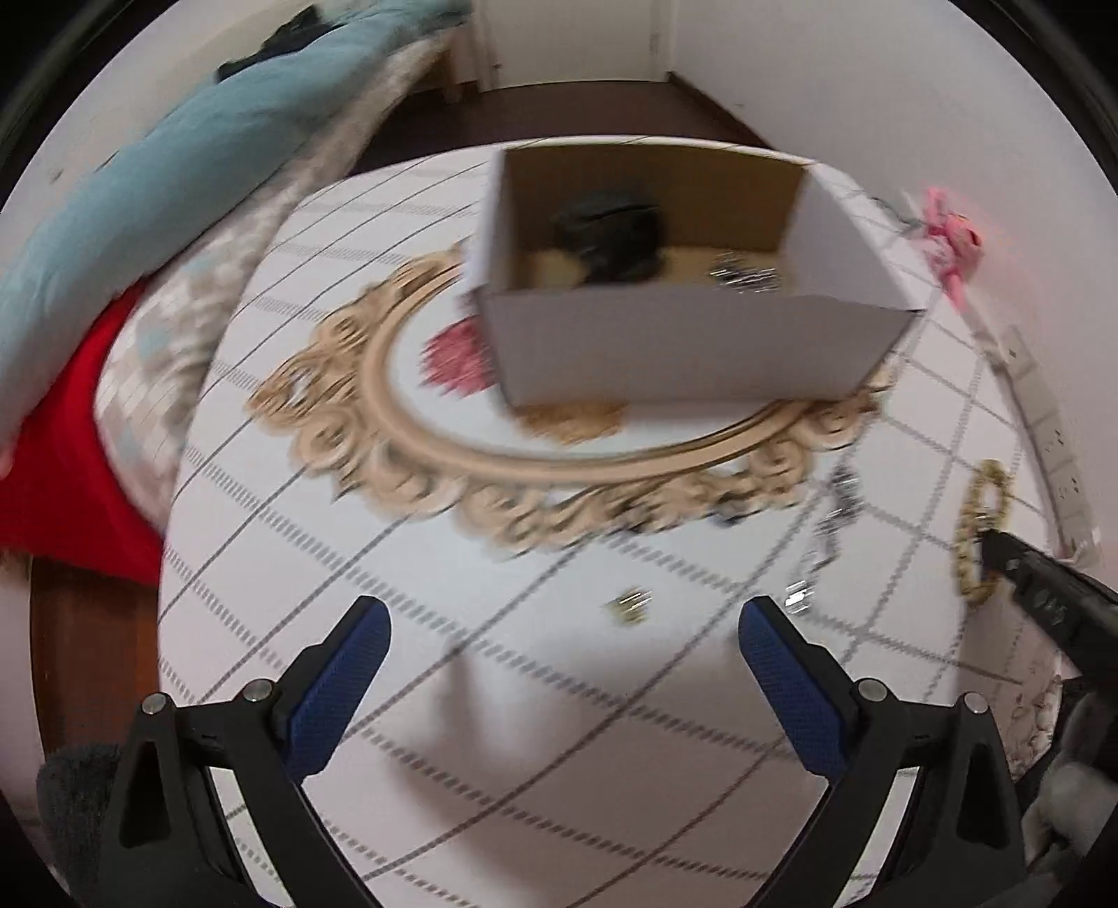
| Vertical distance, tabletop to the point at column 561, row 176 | 5.1 cm. |
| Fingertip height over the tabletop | 2.6 cm. |
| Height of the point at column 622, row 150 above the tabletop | 6.5 cm. |
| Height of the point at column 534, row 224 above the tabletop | 2.1 cm. |
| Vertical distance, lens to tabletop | 16.0 cm. |
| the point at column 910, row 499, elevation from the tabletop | 0.0 cm. |
